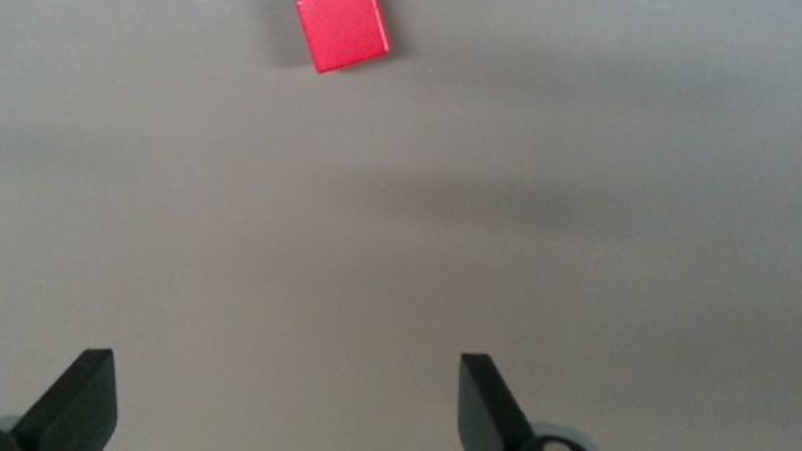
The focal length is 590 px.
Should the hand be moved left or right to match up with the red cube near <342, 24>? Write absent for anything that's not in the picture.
Right, judging by the image.
